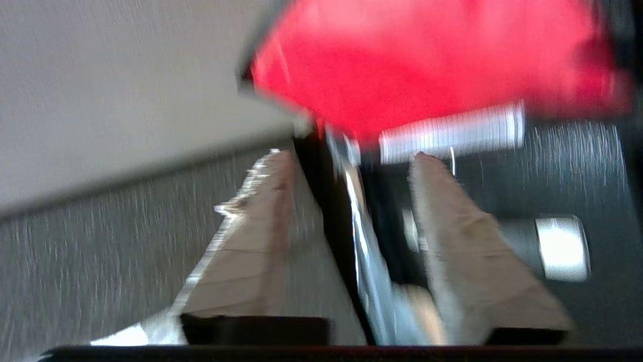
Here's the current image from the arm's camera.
What's the length of the vector from the spot at (304, 276) to the spot at (170, 180)? I need it in centimetres. 35.2 cm
Which one is closer up, the spot at (40, 337) or the spot at (321, 177)? The spot at (40, 337)
does the spot at (170, 180) sit further than 30 cm away from the lens Yes
What distance separates the spot at (40, 337) from the spot at (26, 275)? I need it in centimetres. 10.4 cm
Tell me the distance between the camera and the spot at (26, 275). I need it in centimetres. 53.1 cm
